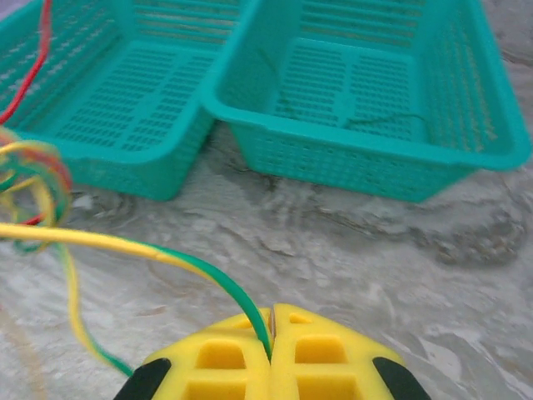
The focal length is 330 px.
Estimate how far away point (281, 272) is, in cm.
29.4
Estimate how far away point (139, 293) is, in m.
0.283
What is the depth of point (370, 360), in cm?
6.2
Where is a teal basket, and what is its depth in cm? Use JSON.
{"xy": [384, 97], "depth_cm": 43.3}
